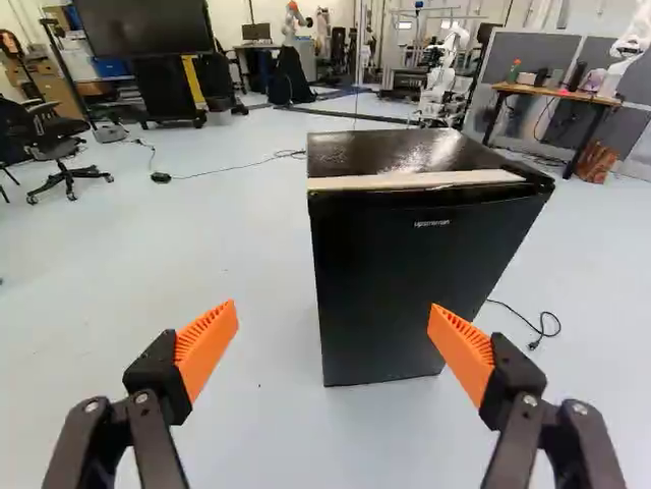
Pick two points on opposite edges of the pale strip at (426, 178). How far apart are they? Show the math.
Actual size: about 42.2 cm
Endpoints: (307, 185), (514, 174)
Apparent size = sqrt((514 - 307)^2 + (185 - 174)^2) = 207 px
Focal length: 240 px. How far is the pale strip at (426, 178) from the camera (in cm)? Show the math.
Distance = focal length * actual size / apparent size = 240 * 42.2 / 207 = 48.9 cm
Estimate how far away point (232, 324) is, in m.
0.172
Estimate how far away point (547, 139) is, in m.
2.664
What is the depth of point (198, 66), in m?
3.600
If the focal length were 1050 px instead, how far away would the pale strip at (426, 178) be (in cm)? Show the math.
Distance = focal length * actual size / apparent size = 1050 * 42.2 / 207 = 214.1 cm
